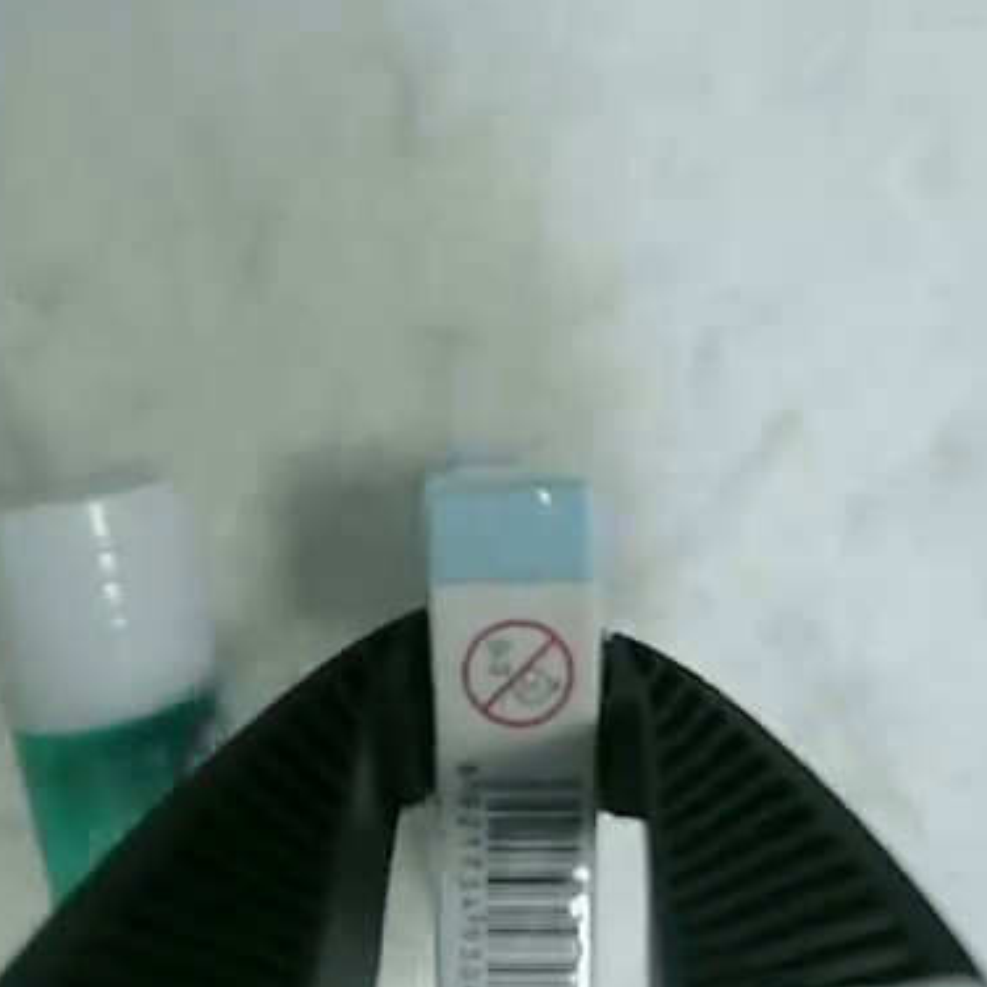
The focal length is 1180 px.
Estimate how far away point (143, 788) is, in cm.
14.4
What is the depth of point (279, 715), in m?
0.119
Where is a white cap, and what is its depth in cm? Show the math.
Location: (108, 668)
Edges: (72, 492), (112, 723)
Size in the image = √((112 − 72)² + (723 − 492)²) = 234 px
Actual size ≈ 2.8 cm
Distance from the camera = focal length × actual size ÷ size in the image = 1180 × 2.8 ÷ 234 = 14.1 cm
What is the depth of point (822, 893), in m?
0.095
